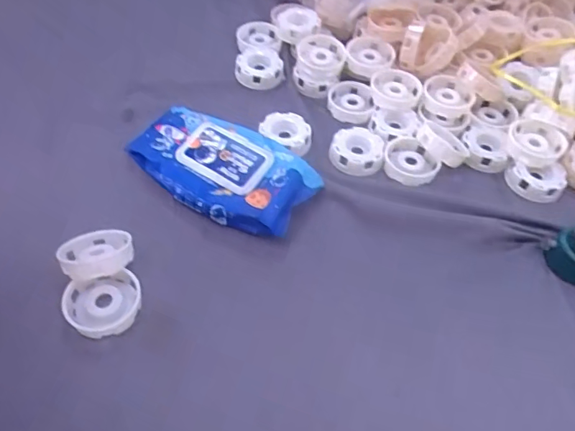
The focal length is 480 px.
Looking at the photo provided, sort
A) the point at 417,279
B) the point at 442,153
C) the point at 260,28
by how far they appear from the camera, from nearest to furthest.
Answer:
the point at 417,279, the point at 442,153, the point at 260,28

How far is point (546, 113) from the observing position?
575 millimetres

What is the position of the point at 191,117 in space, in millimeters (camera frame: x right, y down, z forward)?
(-109, -111, 546)

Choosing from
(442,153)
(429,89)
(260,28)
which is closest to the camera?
(442,153)

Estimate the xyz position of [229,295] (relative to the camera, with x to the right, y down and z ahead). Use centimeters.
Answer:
(-5.5, 7.5, 45.0)

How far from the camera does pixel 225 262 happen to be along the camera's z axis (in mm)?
473

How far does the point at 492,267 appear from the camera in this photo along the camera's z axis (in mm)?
486

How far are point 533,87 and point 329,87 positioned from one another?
256mm

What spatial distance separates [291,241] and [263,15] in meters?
0.384

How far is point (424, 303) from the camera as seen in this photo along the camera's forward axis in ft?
1.511

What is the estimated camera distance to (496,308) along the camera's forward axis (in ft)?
1.514

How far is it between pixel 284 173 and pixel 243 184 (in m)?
0.044

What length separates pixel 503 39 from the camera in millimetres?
654

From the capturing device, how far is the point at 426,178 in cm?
54.8

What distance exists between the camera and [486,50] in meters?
0.647

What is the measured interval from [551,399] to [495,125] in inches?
13.07

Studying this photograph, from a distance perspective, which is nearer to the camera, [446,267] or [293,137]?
[446,267]

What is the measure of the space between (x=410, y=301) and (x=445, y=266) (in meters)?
0.052

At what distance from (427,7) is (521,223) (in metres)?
0.352

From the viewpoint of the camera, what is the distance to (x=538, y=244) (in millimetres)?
502

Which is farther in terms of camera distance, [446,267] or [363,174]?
[363,174]

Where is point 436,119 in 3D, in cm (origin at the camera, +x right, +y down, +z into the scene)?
(18.7, -12.1, 60.5)
